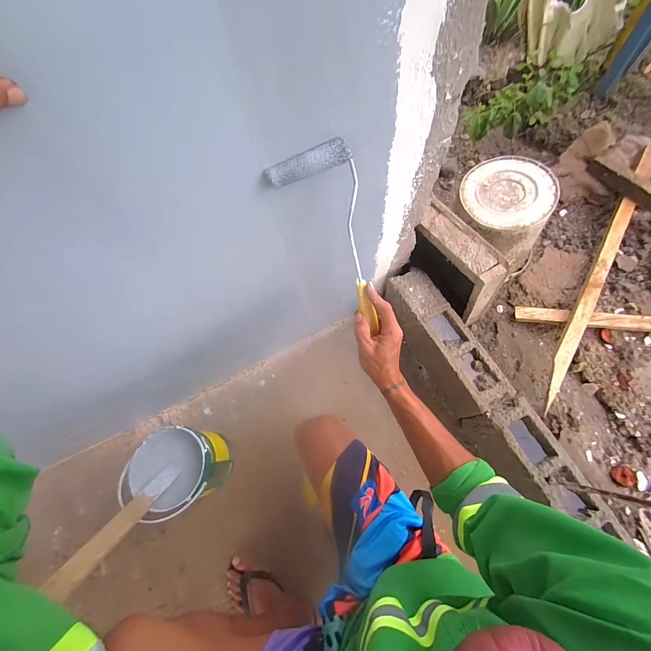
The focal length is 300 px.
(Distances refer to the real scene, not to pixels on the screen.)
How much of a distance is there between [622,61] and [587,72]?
0.233m

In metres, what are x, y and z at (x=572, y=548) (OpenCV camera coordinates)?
(0.208, 0.187, 0.253)

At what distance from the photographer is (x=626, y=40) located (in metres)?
1.152

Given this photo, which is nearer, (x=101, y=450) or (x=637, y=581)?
(x=637, y=581)

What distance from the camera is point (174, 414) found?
903mm

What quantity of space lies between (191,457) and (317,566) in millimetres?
415

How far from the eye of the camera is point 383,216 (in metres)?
0.592

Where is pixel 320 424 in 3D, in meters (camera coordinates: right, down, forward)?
(-0.009, 0.194, 0.594)

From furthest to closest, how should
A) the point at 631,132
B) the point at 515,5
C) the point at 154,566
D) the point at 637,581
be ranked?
1. the point at 515,5
2. the point at 631,132
3. the point at 154,566
4. the point at 637,581

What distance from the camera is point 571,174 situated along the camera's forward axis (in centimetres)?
122.8

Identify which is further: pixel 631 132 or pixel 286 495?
pixel 631 132

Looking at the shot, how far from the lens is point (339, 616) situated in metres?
0.479

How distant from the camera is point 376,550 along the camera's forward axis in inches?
19.93

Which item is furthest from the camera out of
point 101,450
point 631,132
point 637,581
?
point 631,132

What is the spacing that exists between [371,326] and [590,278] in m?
0.939

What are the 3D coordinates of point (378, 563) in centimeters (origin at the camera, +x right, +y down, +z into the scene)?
(8.9, 39.1, 49.9)

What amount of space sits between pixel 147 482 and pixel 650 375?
132.3 cm

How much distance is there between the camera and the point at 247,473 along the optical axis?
855mm

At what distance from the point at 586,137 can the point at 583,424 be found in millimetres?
1143

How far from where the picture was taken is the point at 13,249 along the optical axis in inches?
23.43

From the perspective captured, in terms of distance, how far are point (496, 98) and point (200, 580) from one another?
6.204 ft

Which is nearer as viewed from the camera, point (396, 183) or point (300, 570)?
point (396, 183)

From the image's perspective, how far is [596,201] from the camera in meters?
1.128
